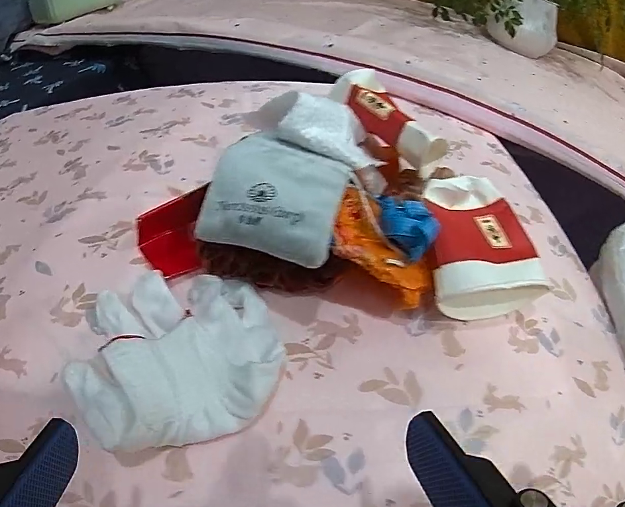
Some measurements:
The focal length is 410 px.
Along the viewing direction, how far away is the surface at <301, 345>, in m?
0.217 meters
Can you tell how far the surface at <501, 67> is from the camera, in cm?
56.1 centimeters
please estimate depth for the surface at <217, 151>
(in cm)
34.8 centimeters
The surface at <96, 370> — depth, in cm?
17.3 centimeters
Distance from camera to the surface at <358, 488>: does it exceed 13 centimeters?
Yes
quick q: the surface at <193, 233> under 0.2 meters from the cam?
No
